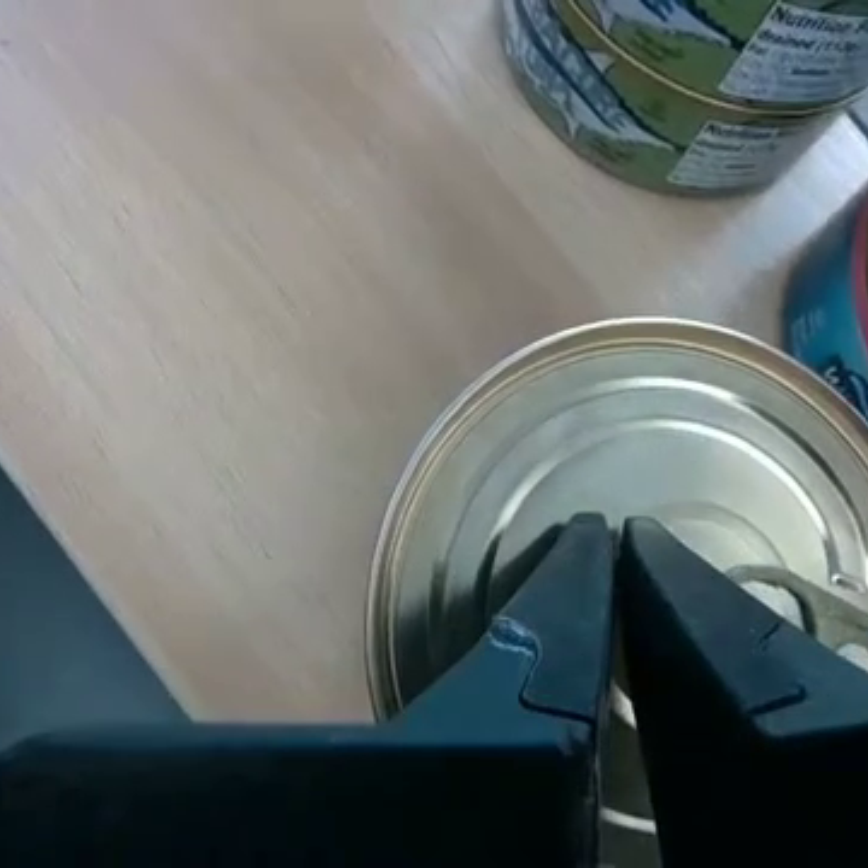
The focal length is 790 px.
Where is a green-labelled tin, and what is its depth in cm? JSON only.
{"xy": [678, 143], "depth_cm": 15.4}
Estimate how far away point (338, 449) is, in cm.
14.3
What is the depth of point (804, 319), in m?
0.159
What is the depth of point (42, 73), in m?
0.146
